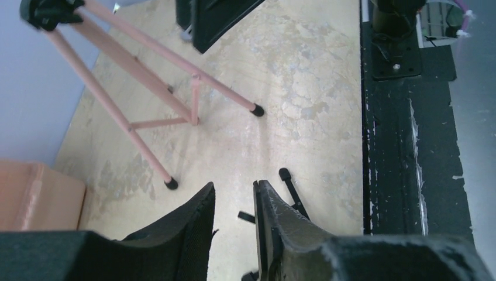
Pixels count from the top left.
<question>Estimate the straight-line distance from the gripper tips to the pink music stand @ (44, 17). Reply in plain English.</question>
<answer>From the fingertips, the distance to the pink music stand @ (44, 17) comes to 248 millimeters.</answer>
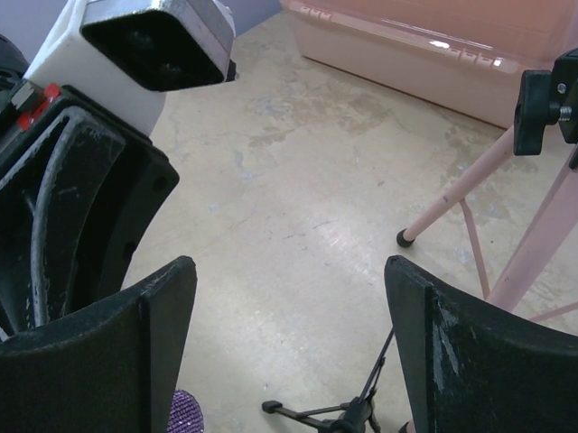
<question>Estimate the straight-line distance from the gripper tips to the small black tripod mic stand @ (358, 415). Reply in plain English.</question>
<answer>From the fingertips, the distance to the small black tripod mic stand @ (358, 415) comes to 272 millimeters.</answer>
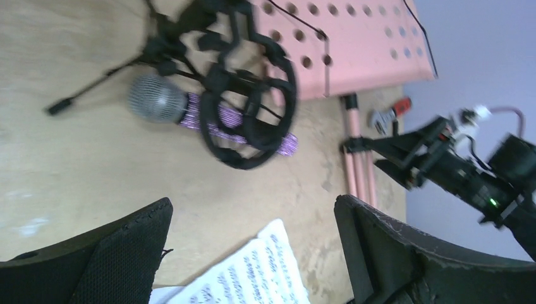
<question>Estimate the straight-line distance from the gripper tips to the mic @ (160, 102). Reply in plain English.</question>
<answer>From the fingertips, the distance to the mic @ (160, 102) comes to 180 millimeters.</answer>
